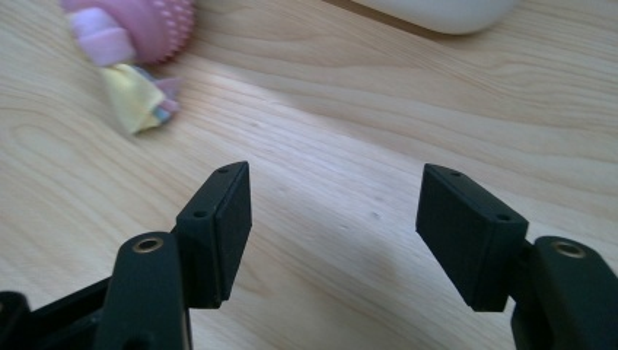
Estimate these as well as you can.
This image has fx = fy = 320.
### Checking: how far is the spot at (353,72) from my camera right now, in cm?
16.6

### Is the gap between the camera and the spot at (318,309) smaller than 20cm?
Yes

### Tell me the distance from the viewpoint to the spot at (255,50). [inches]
6.9

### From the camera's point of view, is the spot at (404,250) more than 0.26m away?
No

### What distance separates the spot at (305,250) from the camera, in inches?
5.0

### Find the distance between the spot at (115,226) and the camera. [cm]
13.4

